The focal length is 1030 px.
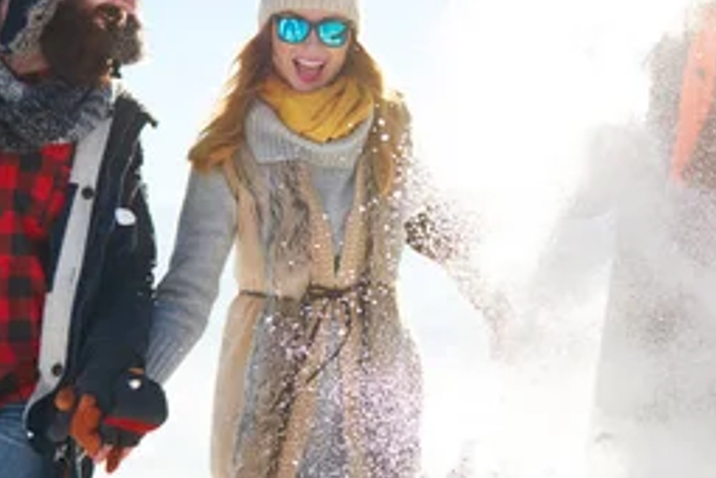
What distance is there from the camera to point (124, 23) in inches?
111

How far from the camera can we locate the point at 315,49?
2898 mm

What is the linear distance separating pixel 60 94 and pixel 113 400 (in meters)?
0.75

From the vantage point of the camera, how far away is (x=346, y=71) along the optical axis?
300 centimetres

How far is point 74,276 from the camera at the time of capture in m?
2.64

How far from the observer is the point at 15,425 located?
2.57m

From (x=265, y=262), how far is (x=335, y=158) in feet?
1.11

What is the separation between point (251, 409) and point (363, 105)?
0.88 meters

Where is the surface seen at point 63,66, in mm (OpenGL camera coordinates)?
(-703, 418, -2695)

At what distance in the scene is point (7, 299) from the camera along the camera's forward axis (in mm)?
2615

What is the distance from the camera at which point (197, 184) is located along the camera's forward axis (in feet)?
9.66

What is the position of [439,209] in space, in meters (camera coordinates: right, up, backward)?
(0.25, 0.09, -3.13)

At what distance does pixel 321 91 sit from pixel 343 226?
0.37 meters

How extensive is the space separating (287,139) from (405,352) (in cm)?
67

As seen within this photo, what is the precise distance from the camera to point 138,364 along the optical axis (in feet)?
8.53

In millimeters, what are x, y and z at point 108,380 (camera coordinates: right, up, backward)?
(-569, -332, -2519)

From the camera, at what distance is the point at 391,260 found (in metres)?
2.93

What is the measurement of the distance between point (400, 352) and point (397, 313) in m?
0.11
